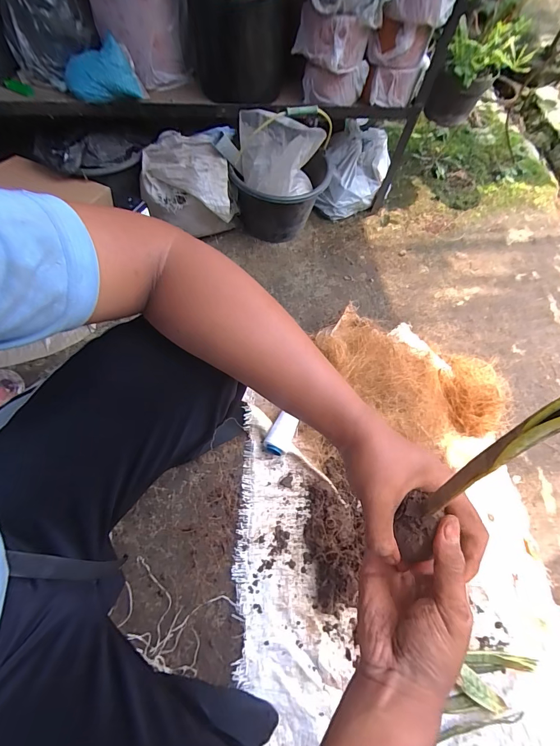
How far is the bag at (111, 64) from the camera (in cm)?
75.8
